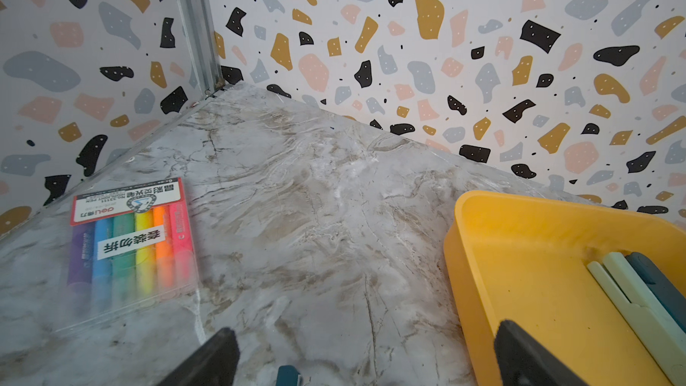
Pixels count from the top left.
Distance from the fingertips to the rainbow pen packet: 10.1 inches.
